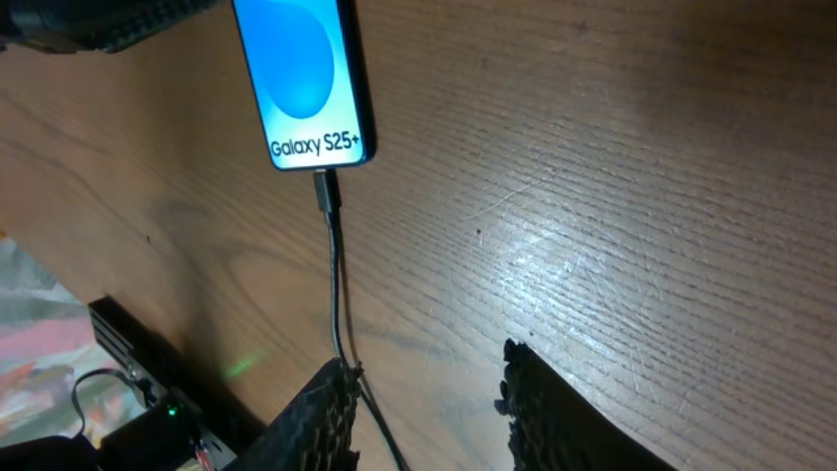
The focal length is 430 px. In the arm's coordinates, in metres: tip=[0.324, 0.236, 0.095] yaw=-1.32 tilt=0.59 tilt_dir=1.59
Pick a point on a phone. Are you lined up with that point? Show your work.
Phone: pixel (301, 33)
Spot straight below the gripper: (551, 255)
Gap right in the image ~ -0.126 m
Gap up in the image ~ 0.093 m
Image right, in the arm's axes = (cos(yaw), sin(yaw)) = (cos(-1.32), sin(-1.32)) = (0.248, -0.969)
Image up, in the arm's axes = (-sin(yaw), cos(yaw)) = (0.969, 0.248)
Move = gap right * image right + gap up * image up = -0.126 * (0.248, -0.969) + 0.093 * (0.969, 0.248) = (0.059, 0.145) m
Target = tip + move = (0.324, 0.236) + (0.059, 0.145) = (0.383, 0.381) m
Distance to move = sqrt(0.059**2 + 0.145**2) = 0.157 m
Lined up (within 0.02 m)? 0.157 >= 0.02, so no
